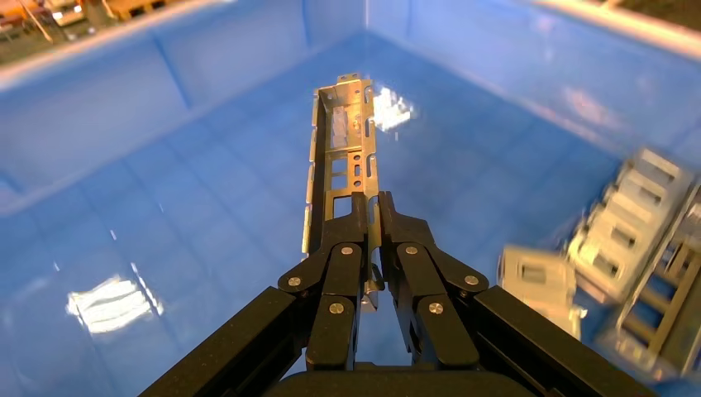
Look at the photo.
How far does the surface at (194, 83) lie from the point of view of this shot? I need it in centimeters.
Depth: 32.6 centimeters.
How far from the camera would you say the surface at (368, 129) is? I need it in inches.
Somewhere near 7.5 inches.
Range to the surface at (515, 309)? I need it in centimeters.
It's roughly 9.5 centimeters from the lens.
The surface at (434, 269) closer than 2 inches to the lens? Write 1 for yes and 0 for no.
0
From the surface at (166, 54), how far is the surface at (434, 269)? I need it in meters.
I get 0.293 meters.
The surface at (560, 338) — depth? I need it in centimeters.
It's about 8.5 centimeters away.
